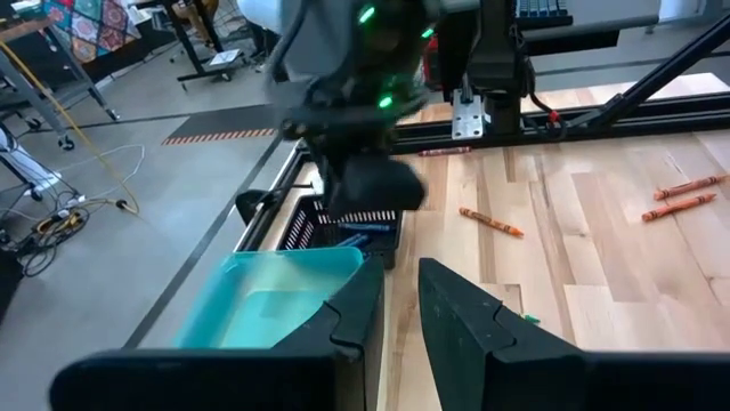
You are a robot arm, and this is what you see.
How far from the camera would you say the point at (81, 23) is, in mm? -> 4601mm
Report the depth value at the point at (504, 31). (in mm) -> 482mm
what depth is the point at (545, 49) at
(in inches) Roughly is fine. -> 31in
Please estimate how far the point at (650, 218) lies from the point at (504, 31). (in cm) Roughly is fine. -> 29cm
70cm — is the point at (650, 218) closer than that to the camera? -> yes
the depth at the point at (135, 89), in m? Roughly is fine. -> 4.41m
